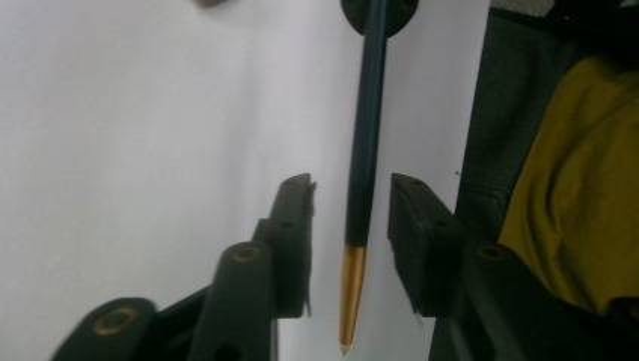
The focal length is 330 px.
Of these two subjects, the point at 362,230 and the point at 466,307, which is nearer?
the point at 466,307

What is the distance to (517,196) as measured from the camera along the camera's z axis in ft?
0.852

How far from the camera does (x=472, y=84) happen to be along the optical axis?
0.191m

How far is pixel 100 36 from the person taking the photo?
0.564ft

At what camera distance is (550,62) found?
282 millimetres

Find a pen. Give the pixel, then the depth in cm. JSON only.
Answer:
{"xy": [362, 160], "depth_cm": 9.0}

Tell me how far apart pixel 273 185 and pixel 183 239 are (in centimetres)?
5.3

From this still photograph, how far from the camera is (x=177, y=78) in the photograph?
17.4 centimetres

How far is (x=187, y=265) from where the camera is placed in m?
0.163

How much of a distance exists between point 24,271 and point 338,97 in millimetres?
177

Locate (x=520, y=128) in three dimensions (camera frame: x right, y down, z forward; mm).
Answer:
(165, -43, 268)

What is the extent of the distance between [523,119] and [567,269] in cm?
12.1

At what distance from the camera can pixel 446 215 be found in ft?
0.278

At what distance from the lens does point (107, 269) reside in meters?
0.158

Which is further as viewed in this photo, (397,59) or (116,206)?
(397,59)

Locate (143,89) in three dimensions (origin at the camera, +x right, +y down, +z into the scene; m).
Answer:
(-0.093, -0.048, 0.171)

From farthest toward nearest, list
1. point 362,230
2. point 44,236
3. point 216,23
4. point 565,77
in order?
point 565,77
point 216,23
point 44,236
point 362,230
